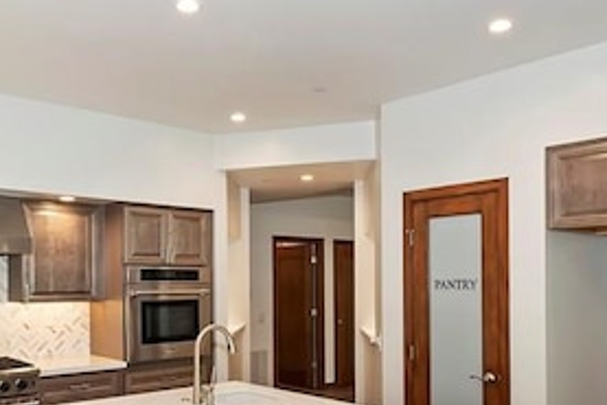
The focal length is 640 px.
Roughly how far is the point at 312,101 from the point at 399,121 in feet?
2.01

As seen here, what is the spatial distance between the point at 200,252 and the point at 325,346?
12.8 ft

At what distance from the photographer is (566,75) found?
371cm

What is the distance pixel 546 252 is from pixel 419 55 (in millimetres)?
1300

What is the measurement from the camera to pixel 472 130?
4.09 m

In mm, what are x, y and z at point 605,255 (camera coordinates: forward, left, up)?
(4247, -1923, -358)

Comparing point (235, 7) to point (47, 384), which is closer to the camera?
point (235, 7)

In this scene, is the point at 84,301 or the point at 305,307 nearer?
the point at 84,301

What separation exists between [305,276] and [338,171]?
10.5 ft

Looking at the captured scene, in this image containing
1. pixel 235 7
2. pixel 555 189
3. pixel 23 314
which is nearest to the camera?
pixel 235 7

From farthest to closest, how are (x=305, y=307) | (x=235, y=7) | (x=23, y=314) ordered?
1. (x=305, y=307)
2. (x=23, y=314)
3. (x=235, y=7)

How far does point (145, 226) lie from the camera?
16.2 feet

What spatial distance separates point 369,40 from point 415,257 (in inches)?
60.3

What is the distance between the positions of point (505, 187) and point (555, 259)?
0.51m

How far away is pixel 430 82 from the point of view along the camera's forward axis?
13.6 ft

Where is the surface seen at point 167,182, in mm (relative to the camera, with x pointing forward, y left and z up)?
(5112, 1091, 140)

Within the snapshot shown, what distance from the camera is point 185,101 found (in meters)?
4.50

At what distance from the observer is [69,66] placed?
12.3 feet

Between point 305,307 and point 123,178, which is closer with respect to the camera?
point 123,178

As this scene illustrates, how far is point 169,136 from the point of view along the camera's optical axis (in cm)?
517

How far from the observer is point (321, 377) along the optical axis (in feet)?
28.1

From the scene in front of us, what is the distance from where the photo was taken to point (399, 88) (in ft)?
14.0

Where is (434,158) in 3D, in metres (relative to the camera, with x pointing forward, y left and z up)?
(4.27, -0.83, 0.26)
